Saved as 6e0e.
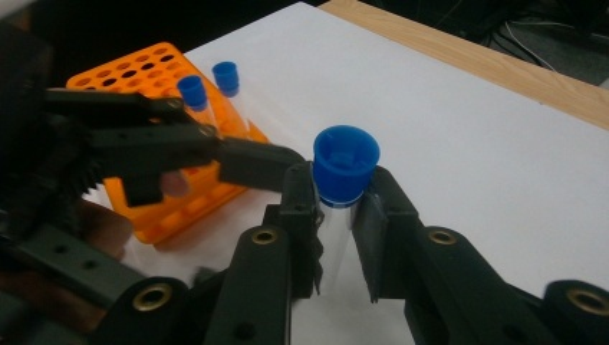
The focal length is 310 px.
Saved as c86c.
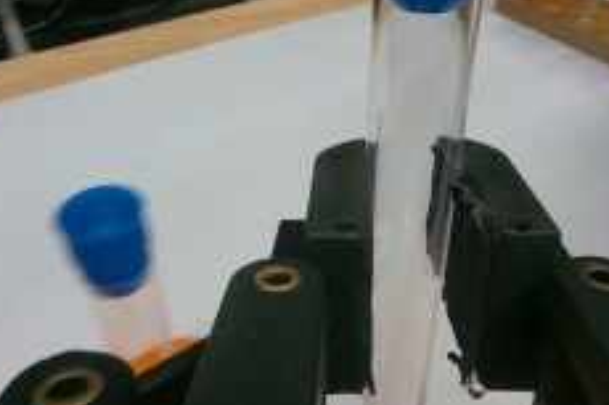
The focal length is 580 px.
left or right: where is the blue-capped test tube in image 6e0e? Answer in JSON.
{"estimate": "left"}
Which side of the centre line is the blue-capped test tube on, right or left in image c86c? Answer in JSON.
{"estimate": "right"}
